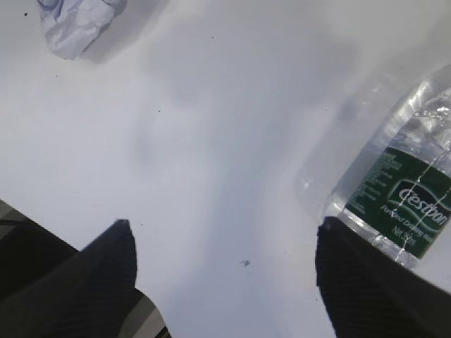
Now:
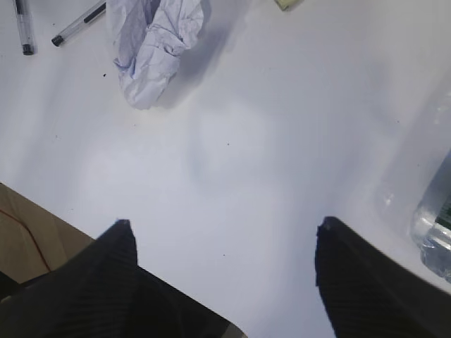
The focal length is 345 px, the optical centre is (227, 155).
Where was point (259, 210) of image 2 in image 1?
[184, 182]
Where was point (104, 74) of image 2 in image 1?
[25, 14]
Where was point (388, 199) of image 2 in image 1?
[306, 183]
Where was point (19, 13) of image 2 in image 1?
out of view
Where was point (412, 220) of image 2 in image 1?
[325, 204]
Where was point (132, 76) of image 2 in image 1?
[56, 18]
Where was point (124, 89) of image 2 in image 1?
[45, 32]
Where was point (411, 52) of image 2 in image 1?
[346, 45]
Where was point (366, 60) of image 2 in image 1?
[305, 46]
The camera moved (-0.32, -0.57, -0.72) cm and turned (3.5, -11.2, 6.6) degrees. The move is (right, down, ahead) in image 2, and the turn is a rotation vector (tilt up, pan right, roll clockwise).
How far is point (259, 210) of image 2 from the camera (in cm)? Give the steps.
Match in image 1: (184, 182)
Lens distortion: small
Without the rotation = (184, 182) rotated by (-3.5, 11.2, -6.6) degrees = (256, 204)
Shift in y = 204 − 210 = -6 px, too small to triangulate
Depth by eye ≈ 29.6 cm
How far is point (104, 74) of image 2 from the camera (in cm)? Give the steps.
Match in image 1: (25, 14)
Lens distortion: small
Without the rotation = (25, 14) rotated by (-3.5, 11.2, -6.6) degrees = (98, 67)
Shift in y = 67 − 74 = -7 px, too small to triangulate
Depth by eye ≈ 32.5 cm
